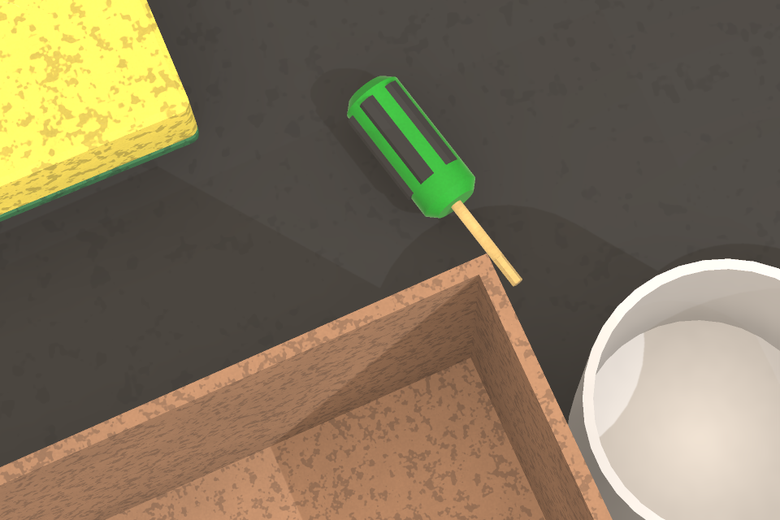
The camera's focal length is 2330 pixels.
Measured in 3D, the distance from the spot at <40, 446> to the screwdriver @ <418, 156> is fifteen centimetres.
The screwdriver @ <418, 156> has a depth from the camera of seventy-two centimetres.
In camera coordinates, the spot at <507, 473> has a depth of seventy-two centimetres.
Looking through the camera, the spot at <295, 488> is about seventy-two centimetres away.
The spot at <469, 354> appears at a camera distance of seventy-two centimetres.
